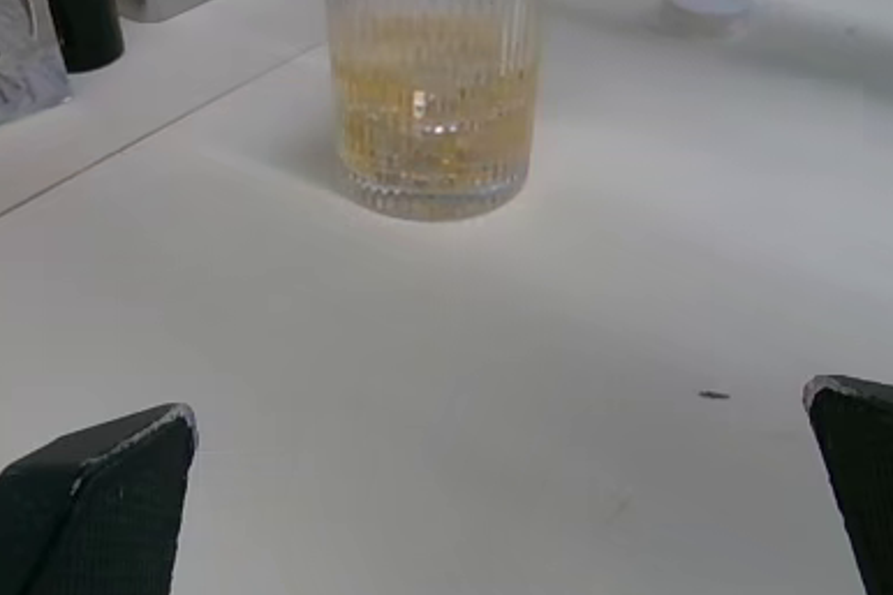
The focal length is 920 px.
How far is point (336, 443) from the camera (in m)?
0.231
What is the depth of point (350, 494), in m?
0.218
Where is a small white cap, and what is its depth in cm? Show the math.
Pixel: (704, 8)
Endpoints: (665, 8), (753, 8)
Apparent size = 753 − 665 = 88 px
True size ≈ 4.0 cm
Depth = focal length × true size / apparent size = 920 × 4.0 / 88 = 41.8 cm
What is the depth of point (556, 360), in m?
0.253
